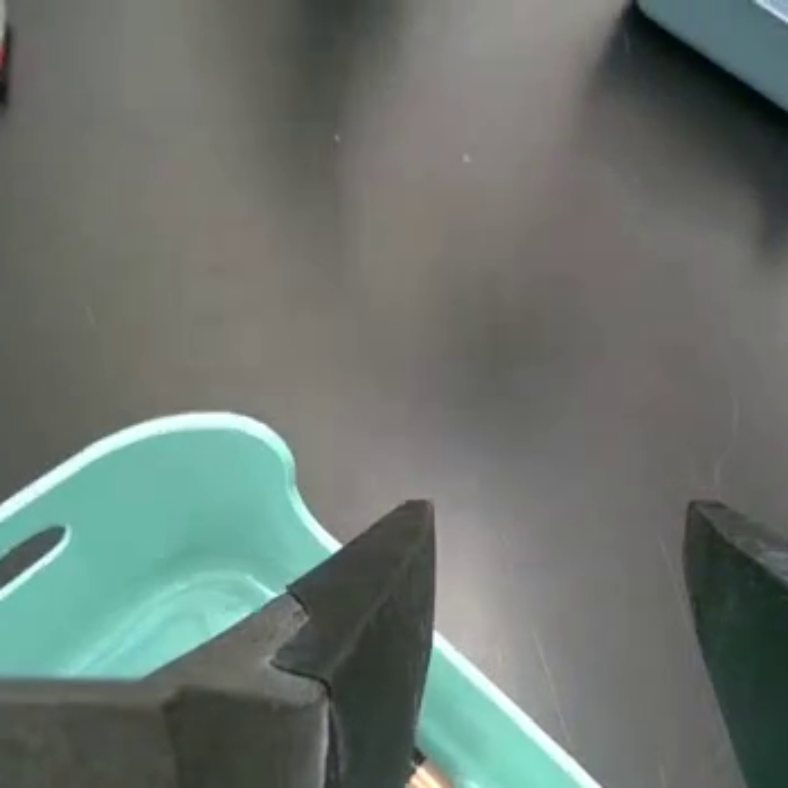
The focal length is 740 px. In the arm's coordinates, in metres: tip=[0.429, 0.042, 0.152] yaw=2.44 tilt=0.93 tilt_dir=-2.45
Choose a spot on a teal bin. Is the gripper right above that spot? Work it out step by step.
Teal bin: at (97, 588)
Where the gripper would land: (406, 713)
Error right in the picture ≈ -0.095 m
Error up in the picture ≈ 0.022 m
Picture right, in the arm's axes = (cos(yaw), sin(yaw)) = (cos(2.44), sin(2.44)) = (-0.764, 0.645)
Picture up, in the arm's axes = (-sin(yaw), cos(yaw)) = (-0.645, -0.764)
Move = error right · picture right + error up · picture up = -0.095 · (-0.764, 0.645) + 0.022 · (-0.645, -0.764) = (0.058, -0.078) m
Target = tip + move = (0.429, 0.042) + (0.058, -0.078) = (0.487, -0.036) m
Length of the move = √(0.058² + (-0.078)²) = 0.097 m
Lined up (within 0.02 m)? 0.097 ≥ 0.02, so no
